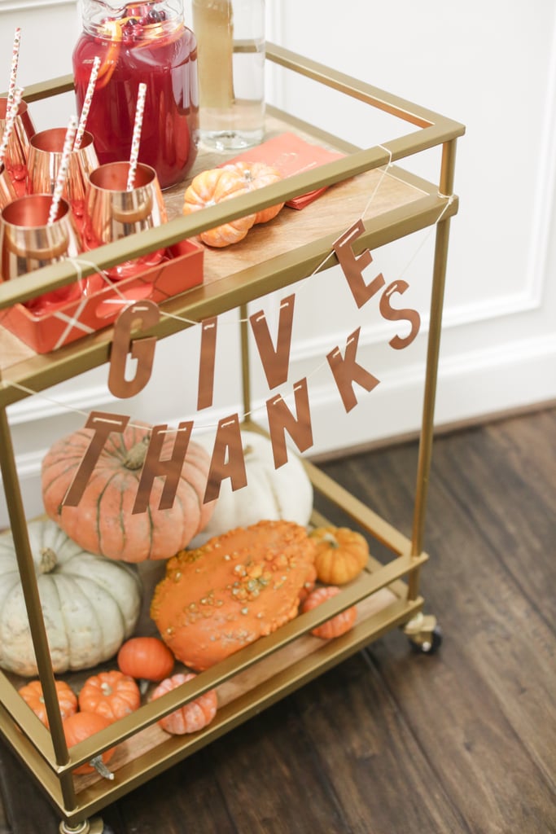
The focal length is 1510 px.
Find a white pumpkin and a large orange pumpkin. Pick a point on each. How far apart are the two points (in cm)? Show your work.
White pumpkin: at (260, 489), depth ≈ 232.8 cm
Large orange pumpkin: at (120, 493), depth ≈ 211.7 cm
Offset across the image ≈ 19.3 cm
Depth offset = 232.8 - 211.7 = 21.1 cm
Total distance = √(offset across the image² + depth offset²) = √(19.3² + 21.1²) = 28.6 cm
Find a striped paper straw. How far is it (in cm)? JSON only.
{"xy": [63, 168], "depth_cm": 163.2}
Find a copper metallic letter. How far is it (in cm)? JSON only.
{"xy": [136, 349], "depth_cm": 167.3}
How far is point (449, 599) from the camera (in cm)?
244.3
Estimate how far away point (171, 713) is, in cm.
201.4
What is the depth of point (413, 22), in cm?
239.3
